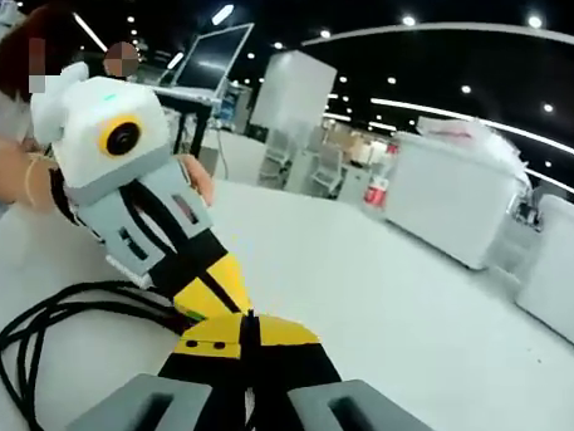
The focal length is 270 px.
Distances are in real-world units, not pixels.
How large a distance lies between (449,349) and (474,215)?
1.414ft

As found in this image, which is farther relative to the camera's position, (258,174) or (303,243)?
(258,174)

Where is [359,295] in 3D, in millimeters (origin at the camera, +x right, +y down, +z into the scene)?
(88, 97, 301)

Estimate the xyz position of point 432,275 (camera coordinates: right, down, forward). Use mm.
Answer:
(277, 119, 442)

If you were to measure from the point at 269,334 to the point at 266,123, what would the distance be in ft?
15.094

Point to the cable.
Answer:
(18, 349)

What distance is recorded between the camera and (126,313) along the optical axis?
0.502 ft

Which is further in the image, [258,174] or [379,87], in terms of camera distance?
[379,87]

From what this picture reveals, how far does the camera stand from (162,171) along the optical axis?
15.4 cm

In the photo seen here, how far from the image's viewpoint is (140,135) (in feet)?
0.386

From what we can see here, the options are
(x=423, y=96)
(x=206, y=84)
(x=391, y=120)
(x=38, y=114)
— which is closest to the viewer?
(x=38, y=114)

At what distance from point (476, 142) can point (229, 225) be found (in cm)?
60.9

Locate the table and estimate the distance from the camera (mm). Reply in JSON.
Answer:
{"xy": [408, 312], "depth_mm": 293}

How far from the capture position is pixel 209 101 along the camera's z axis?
0.600m

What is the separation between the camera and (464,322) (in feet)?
0.964

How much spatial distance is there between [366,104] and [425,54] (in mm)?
2131

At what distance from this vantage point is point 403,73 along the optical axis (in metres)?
3.829

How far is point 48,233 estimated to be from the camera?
180 millimetres

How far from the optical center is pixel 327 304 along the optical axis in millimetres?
265
